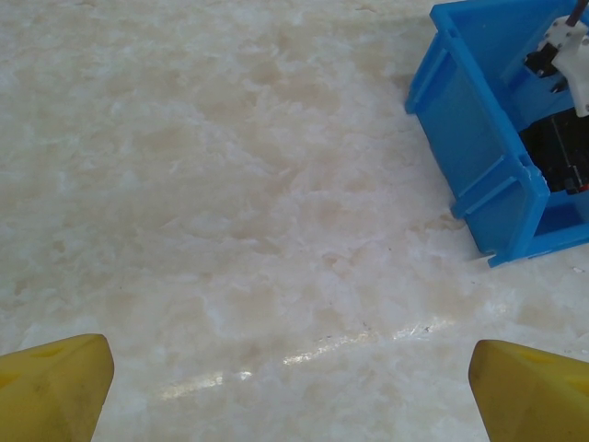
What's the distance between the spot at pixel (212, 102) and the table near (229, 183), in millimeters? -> It comes to 108 mm.
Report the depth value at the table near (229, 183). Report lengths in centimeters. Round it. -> Roughly 38 cm from the viewpoint.
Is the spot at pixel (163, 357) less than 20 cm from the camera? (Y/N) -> N.
